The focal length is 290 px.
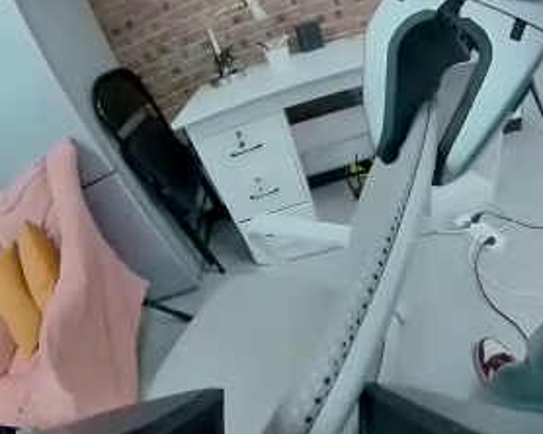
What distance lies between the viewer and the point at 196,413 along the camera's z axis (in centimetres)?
6.9

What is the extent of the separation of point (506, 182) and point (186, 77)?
1.66 meters

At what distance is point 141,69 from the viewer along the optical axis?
130.8 centimetres

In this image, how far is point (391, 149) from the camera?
0.549 ft

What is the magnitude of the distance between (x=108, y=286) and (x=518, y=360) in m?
1.29

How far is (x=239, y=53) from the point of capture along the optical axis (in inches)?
51.41

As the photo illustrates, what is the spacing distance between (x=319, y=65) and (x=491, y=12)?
95.6cm

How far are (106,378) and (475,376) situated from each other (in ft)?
3.55

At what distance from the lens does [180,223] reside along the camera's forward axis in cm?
122.1

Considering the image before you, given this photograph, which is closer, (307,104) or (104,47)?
(104,47)

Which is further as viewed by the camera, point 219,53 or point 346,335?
point 219,53

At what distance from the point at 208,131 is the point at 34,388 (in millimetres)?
975

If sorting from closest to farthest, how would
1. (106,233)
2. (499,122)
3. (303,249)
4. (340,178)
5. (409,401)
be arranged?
(409,401), (499,122), (106,233), (303,249), (340,178)

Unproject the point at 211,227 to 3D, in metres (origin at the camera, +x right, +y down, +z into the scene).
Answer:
(-0.349, 0.062, 1.706)

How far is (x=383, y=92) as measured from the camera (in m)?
0.16

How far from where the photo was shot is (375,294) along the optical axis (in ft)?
0.33

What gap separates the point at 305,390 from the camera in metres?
0.09

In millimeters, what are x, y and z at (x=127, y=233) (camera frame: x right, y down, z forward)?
(-575, 62, 1118)

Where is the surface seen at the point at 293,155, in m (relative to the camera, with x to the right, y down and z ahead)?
(0.080, -0.223, 1.050)

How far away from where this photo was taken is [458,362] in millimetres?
758

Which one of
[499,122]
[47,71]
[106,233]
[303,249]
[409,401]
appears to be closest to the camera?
[409,401]

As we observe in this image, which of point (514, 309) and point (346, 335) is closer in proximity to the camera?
point (346, 335)

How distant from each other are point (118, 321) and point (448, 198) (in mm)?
1408
